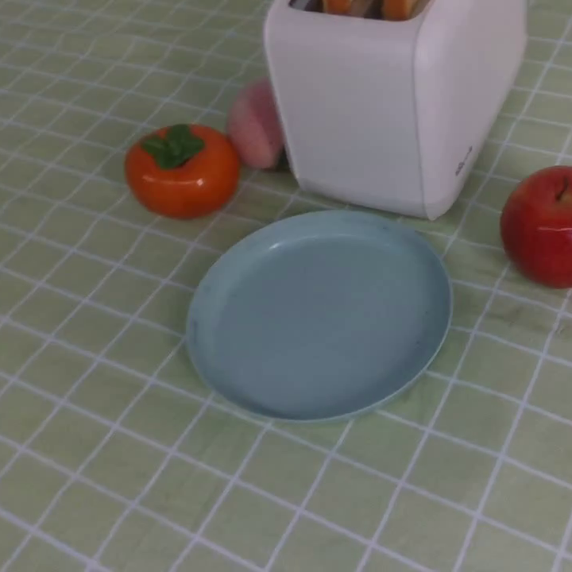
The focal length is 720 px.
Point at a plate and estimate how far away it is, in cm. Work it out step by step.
Pixel: (319, 314)
Edges: (188, 316), (450, 316)
Size in pixels = 450 - 188 = 262 px
Physical size: about 18.7 cm
Distance from the camera = focal length * physical size / size in pixels = 720 * 18.7 / 262 = 51.4 cm
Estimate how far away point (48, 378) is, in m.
0.52
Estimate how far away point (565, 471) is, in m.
0.43
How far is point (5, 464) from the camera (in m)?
0.48
